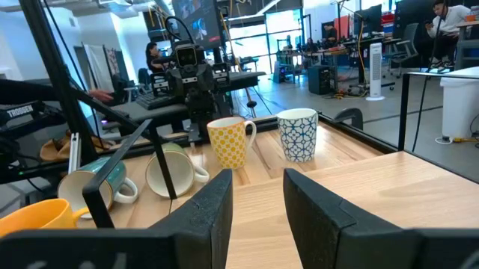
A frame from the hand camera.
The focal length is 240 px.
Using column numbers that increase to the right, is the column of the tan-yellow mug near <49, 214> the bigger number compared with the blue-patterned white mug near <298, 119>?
no
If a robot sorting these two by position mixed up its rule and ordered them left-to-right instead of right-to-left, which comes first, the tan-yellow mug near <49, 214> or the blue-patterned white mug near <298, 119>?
the tan-yellow mug
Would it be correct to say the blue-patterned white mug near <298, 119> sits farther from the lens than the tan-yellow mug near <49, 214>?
yes
